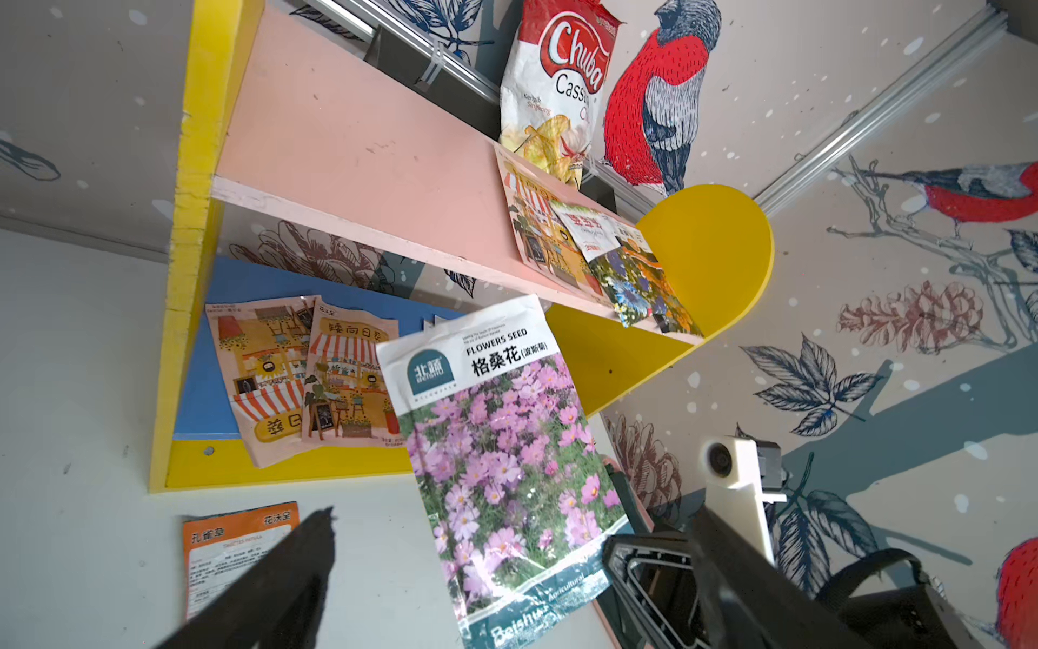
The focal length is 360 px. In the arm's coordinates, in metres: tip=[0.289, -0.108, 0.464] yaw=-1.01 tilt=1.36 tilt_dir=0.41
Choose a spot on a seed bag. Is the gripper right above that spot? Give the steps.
Seed bag: pixel (524, 510)
Where the gripper would land: (424, 575)
Gap right in the image ~ 0.066 m
Gap up in the image ~ 0.046 m
Image right, in the arm's axes = (cos(yaw), sin(yaw)) = (cos(-1.01), sin(-1.01)) = (0.532, -0.847)
Image up, in the arm's axes = (-sin(yaw), cos(yaw)) = (0.847, 0.532)
Move = gap right * image right + gap up * image up = 0.066 * (0.532, -0.847) + 0.046 * (0.847, 0.532) = (0.074, -0.031) m
Target = tip + move = (0.289, -0.108) + (0.074, -0.031) = (0.363, -0.139) m
Distance to move = sqrt(0.074**2 + (-0.031)**2) = 0.080 m
Lined up (within 0.02 m)? 0.080 >= 0.02, so no
